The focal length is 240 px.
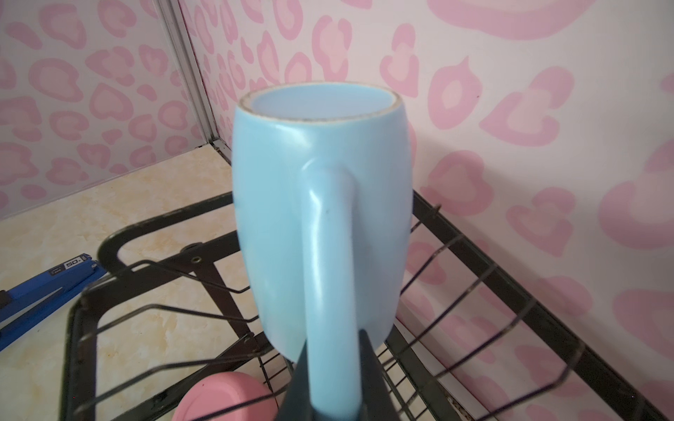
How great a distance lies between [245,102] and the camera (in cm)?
8.3

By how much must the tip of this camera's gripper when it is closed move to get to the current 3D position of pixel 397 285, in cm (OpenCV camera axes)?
(2.7, -2.2, 0.3)

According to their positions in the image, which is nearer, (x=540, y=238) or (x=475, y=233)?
(x=540, y=238)

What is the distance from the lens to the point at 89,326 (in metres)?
0.109

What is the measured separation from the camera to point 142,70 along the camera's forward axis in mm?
516

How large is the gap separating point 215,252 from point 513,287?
0.569ft

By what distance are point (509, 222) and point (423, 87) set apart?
0.127 m

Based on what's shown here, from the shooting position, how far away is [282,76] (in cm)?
33.7

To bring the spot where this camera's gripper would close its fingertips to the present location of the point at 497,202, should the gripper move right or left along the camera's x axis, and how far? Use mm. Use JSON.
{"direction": "right", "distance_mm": 135}

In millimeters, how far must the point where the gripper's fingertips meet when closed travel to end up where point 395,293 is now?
33

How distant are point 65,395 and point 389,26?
0.286m

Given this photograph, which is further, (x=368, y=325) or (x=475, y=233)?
(x=475, y=233)

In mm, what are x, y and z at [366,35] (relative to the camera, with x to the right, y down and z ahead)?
(29, -152, 217)

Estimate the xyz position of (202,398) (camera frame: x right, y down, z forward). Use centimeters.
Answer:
(-10.6, 13.9, 18.7)

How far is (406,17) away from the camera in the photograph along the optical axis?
7.32 inches

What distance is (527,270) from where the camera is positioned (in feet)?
0.653

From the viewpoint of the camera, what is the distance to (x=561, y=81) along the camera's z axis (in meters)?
0.139

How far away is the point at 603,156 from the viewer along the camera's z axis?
13.9 centimetres

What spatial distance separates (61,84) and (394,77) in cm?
63.5

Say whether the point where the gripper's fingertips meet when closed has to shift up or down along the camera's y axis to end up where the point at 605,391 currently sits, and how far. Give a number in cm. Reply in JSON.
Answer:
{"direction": "down", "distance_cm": 2.9}

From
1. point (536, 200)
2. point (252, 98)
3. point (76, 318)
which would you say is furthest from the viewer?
point (536, 200)

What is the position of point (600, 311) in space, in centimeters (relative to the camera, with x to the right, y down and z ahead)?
(19.5, 6.8, 17.3)

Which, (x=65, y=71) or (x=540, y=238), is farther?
(x=65, y=71)

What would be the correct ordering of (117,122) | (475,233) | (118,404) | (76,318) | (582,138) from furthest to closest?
(117,122) > (118,404) > (475,233) > (582,138) > (76,318)

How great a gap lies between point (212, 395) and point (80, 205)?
518 mm

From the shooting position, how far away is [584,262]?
16.8cm

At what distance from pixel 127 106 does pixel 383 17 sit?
61.3 cm
